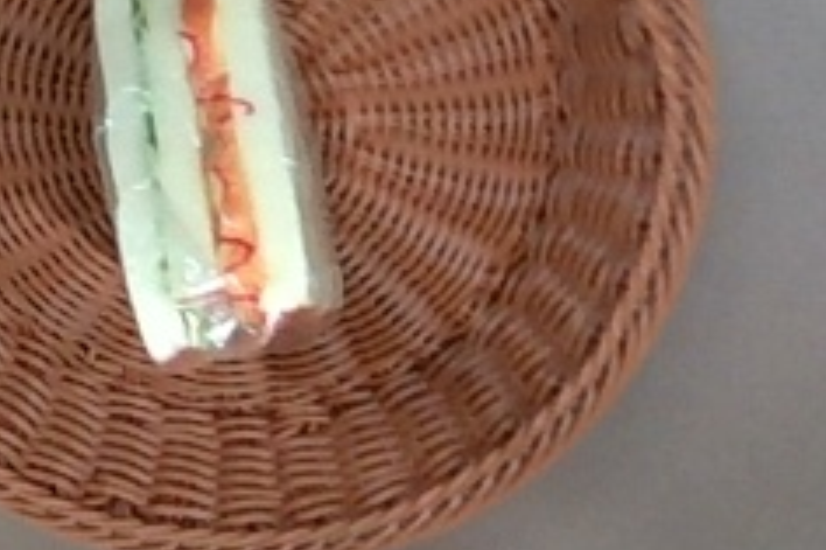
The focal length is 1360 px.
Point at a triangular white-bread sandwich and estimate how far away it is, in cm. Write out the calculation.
Location: (218, 208)
Opposite edges: (101, 136), (296, 94)
Span in the image = √((296 - 101)² + (136 - 94)²) = 199 px
True span ≈ 5.6 cm
Depth = focal length × true span / span in the image = 1360 × 5.6 / 199 = 38.3 cm
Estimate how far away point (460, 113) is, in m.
0.444
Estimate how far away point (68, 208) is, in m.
0.468
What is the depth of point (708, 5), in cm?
44.8
